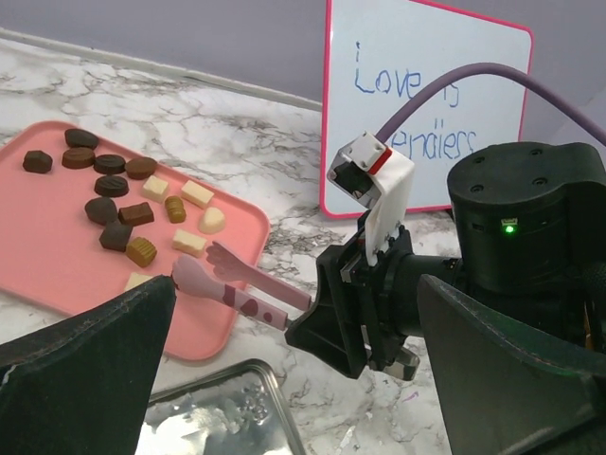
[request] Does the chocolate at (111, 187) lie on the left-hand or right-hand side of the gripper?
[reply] Left, that's it.
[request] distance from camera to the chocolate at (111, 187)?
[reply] Roughly 18.2 inches.
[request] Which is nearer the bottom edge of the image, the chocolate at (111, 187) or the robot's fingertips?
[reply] The robot's fingertips are nearer the bottom of the image than the chocolate at (111, 187).
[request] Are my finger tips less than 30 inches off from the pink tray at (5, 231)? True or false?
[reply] true
